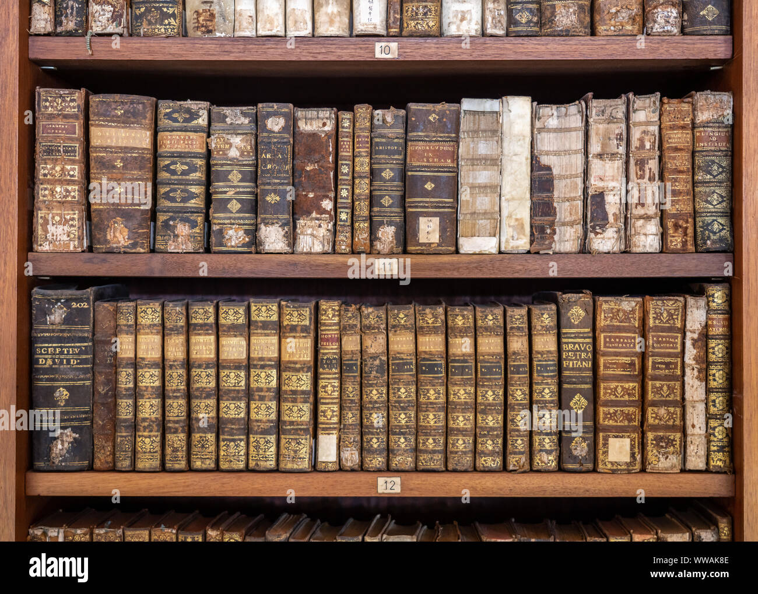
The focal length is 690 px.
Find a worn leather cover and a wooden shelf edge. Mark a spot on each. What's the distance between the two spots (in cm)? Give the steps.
Worn leather cover: pixel (618, 383), depth ≈ 87.0 cm
Wooden shelf edge: pixel (371, 481), depth ≈ 86.6 cm
Difference in the image plane ≈ 33.6 cm
Depth difference = 87.0 − 86.6 = 0.4 cm
Straight-line distance = √(difference in the image plane² + depth difference²) = √(33.6² + 0.4²) = 33.6 cm
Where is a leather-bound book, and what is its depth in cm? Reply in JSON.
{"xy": [719, 377], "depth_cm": 86.8}
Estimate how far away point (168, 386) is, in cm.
87.3
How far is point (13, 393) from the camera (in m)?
0.85
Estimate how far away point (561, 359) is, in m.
0.88
